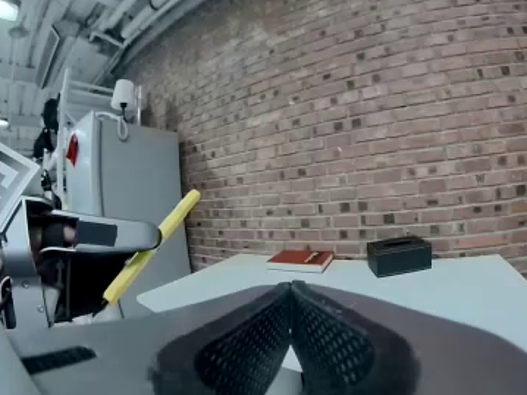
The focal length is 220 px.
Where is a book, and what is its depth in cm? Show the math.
Location: (303, 262)
Opposite edges: (267, 262), (331, 262)
Size in pixels = 331 − 267 = 64 px
True size ≈ 25.8 cm
Depth = focal length × true size / size in pixels = 220 × 25.8 / 64 = 88.7 cm
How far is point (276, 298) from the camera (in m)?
0.09
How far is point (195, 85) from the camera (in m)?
1.30
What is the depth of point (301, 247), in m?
0.99
